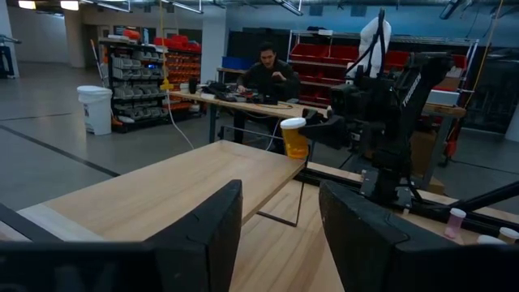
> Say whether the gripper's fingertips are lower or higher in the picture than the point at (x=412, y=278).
higher
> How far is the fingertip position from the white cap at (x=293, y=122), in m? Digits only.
0.37
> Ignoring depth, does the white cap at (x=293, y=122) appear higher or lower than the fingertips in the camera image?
higher
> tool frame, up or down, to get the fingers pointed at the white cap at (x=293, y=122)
down
